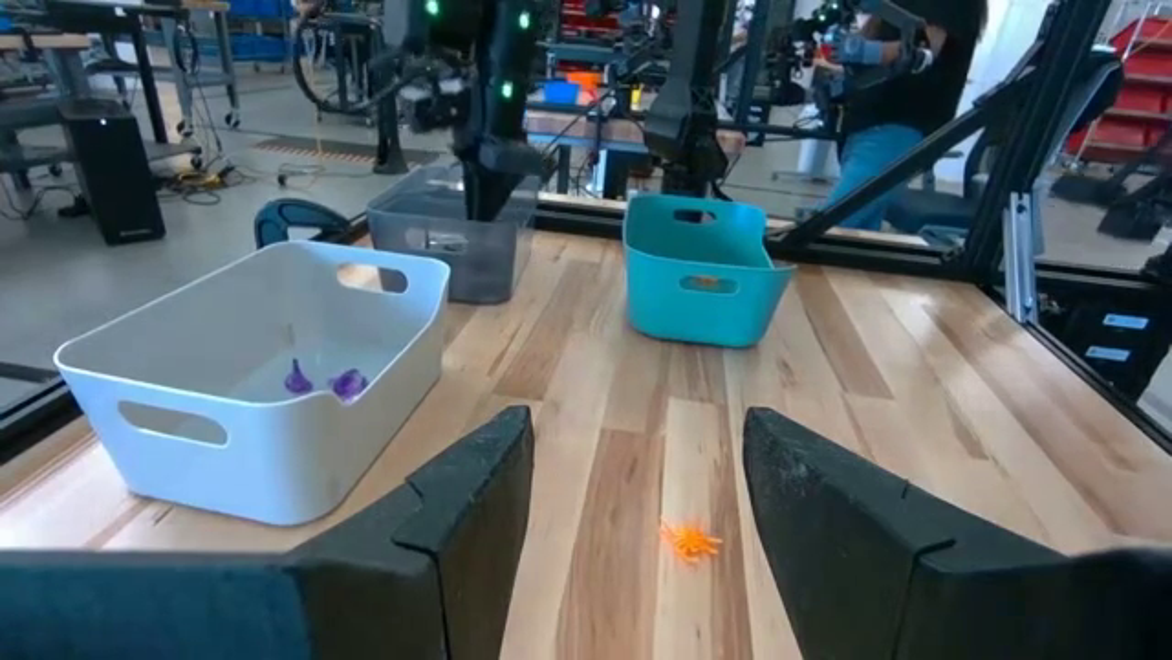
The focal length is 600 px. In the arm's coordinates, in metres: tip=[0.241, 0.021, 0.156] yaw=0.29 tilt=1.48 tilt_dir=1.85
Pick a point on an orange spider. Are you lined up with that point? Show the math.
Orange spider: pixel (693, 547)
Spot straight below the gripper: below the picture
Gap right in the picture ~ 0.056 m
Gap up in the picture ~ 0.147 m
Picture right, in the arm's axes = (cos(yaw), sin(yaw)) = (cos(0.29), sin(0.29)) = (0.958, 0.286)
Picture up, in the arm's axes = (-sin(yaw), cos(yaw)) = (-0.286, 0.958)
Move = gap right * picture right + gap up * picture up = 0.056 * (0.958, 0.286) + 0.147 * (-0.286, 0.958) = (0.012, 0.157) m
Target = tip + move = (0.241, 0.021) + (0.012, 0.157) = (0.253, 0.178) m
Distance to move = sqrt(0.012**2 + 0.157**2) = 0.157 m
Lined up (within 0.02 m)? 0.157 >= 0.02, so no
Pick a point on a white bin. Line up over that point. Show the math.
White bin: pixel (233, 448)
Spot straight below the gripper: below the picture
Gap right in the picture ~ -0.171 m
Gap up in the picture ~ 0.139 m
Picture right, in the arm's axes = (cos(yaw), sin(yaw)) = (cos(0.29), sin(0.29)) = (0.958, 0.286)
Picture up, in the arm's axes = (-sin(yaw), cos(yaw)) = (-0.286, 0.958)
Move = gap right * picture right + gap up * picture up = -0.171 * (0.958, 0.286) + 0.139 * (-0.286, 0.958) = (-0.204, 0.084) m
Target = tip + move = (0.241, 0.021) + (-0.204, 0.084) = (0.037, 0.105) m
Distance to move = sqrt((-0.204)**2 + 0.084**2) = 0.221 m
Lined up to begin with (within 0.02 m)? 0.221 >= 0.02, so no
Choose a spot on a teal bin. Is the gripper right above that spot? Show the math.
Teal bin: pixel (705, 281)
Spot straight below the gripper: below the picture
Gap right in the picture ~ 0.094 m
Gap up in the picture ~ 0.375 m
Picture right, in the arm's axes = (cos(yaw), sin(yaw)) = (cos(0.29), sin(0.29)) = (0.958, 0.286)
Picture up, in the arm's axes = (-sin(yaw), cos(yaw)) = (-0.286, 0.958)
Move = gap right * picture right + gap up * picture up = 0.094 * (0.958, 0.286) + 0.375 * (-0.286, 0.958) = (-0.017, 0.386) m
Target = tip + move = (0.241, 0.021) + (-0.017, 0.386) = (0.224, 0.407) m
Distance to move = sqrt((-0.017)**2 + 0.386**2) = 0.386 m
Lined up (within 0.02 m)? 0.386 >= 0.02, so no
